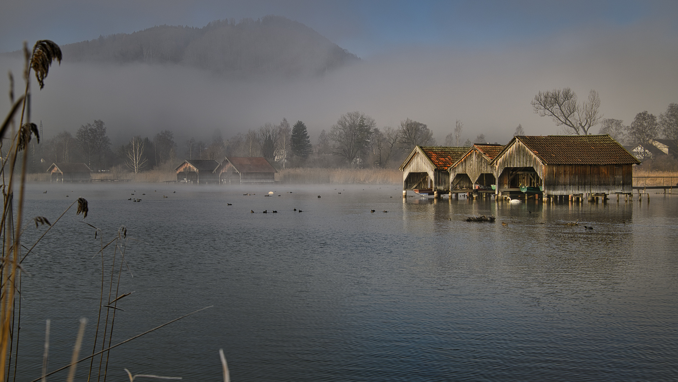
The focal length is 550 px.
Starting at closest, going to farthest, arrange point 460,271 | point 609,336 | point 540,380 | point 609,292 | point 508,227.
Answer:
1. point 540,380
2. point 609,336
3. point 609,292
4. point 460,271
5. point 508,227

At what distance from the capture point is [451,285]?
11.6 m

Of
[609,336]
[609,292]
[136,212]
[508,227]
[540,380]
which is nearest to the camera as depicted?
[540,380]

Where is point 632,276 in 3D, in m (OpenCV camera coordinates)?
(6.63, 1.92, 12.42)

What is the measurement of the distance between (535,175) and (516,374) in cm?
4691

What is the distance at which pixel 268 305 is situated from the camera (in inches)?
391

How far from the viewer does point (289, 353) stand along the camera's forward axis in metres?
7.43

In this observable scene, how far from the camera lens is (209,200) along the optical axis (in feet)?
155

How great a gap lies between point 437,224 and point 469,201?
22.5m

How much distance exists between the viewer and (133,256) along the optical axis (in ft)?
51.3

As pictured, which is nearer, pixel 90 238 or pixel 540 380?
pixel 540 380

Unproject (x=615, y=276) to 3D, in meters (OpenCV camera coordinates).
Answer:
(6.25, 1.92, 12.47)

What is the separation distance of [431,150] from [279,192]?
2151 cm

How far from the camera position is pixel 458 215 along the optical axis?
30.5 metres

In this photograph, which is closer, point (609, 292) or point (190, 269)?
point (609, 292)

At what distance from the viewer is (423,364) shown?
7023 millimetres

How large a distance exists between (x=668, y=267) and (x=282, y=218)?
18.6m

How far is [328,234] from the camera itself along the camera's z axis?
21266 mm

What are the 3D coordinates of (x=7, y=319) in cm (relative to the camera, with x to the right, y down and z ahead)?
(-165, 64, 275)

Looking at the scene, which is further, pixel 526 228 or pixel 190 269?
pixel 526 228

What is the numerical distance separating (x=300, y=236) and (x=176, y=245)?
4540 mm

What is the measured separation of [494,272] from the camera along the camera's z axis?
42.9 ft

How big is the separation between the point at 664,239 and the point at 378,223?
11.4 m
